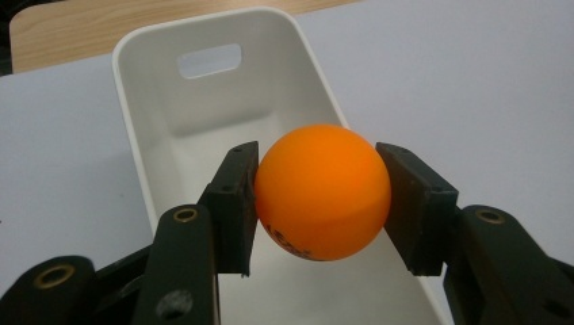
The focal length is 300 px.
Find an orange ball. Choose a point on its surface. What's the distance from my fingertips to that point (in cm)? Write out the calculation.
Where the fingertips would meet: at (313, 167), depth ≈ 11.2 cm
Orange ball: at (321, 178), depth ≈ 8.1 cm
Forward = object depth - fingertip depth = 8.1 - 11.2 = -3.1 cm
Right of the fingertips ≈ 0.0 cm
Down from the fingertips ≈ 0.2 cm
Total distance = √(forward² + right² + down²) = √((-3.1)² + 0.0² + 0.2²) = 3.1 cm
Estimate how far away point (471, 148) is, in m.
0.259
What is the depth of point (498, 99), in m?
0.281
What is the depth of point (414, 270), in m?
0.081
